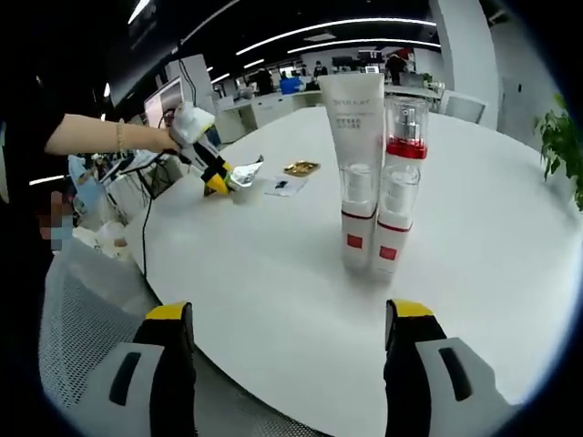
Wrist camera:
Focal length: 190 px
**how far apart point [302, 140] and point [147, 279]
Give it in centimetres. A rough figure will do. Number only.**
55

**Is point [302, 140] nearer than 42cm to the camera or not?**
no

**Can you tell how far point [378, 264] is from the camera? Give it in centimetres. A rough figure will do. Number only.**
16

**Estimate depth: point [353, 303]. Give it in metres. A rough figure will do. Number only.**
0.17

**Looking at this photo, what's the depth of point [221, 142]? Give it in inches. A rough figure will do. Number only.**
141

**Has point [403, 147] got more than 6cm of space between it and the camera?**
yes

